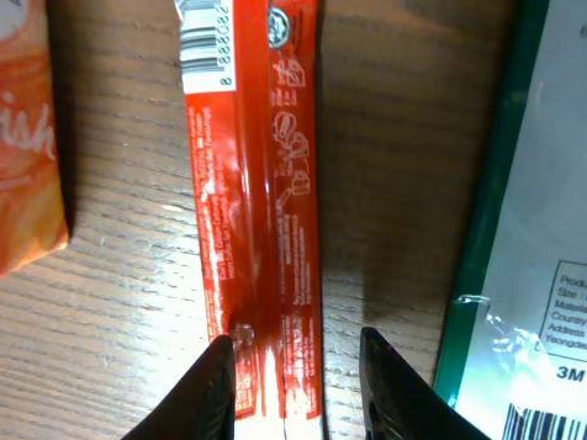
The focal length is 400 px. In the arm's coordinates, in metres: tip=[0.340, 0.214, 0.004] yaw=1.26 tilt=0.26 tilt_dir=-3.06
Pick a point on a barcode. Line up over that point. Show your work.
Barcode: at (199, 41)
Where the gripper would land: (289, 350)
Gap right in the image ≈ -0.018 m
Gap up in the image ≈ 0.072 m
Image right, in the arm's axes = (cos(yaw), sin(yaw)) = (cos(1.26), sin(1.26)) = (0.306, 0.952)
Image up, in the arm's axes = (-sin(yaw), cos(yaw)) = (-0.952, 0.306)
Move = gap right × image right + gap up × image up = -0.018 × (0.306, 0.952) + 0.072 × (-0.952, 0.306) = (-0.074, 0.005) m
New position = tip + move = (0.340, 0.214) + (-0.074, 0.005) = (0.266, 0.219) m
Length of the move = √((-0.074)² + 0.005²) = 0.074 m
Lined up already (within 0.02 m)? 0.074 ≥ 0.02, so no
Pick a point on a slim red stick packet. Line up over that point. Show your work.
Slim red stick packet: at (248, 37)
Where the gripper would land: (289, 350)
Gap right in the image ≈ -0.008 m
Gap up in the image ≈ 0.073 m
Image right, in the arm's axes = (cos(yaw), sin(yaw)) = (cos(1.26), sin(1.26)) = (0.306, 0.952)
Image up, in the arm's axes = (-sin(yaw), cos(yaw)) = (-0.952, 0.306)
Move = gap right × image right + gap up × image up = -0.008 × (0.306, 0.952) + 0.073 × (-0.952, 0.306) = (-0.072, 0.015) m
New position = tip + move = (0.340, 0.214) + (-0.072, 0.015) = (0.268, 0.229) m
Length of the move = √((-0.072)² + 0.015²) = 0.074 m
Lined up already (within 0.02 m)? 0.074 ≥ 0.02, so no
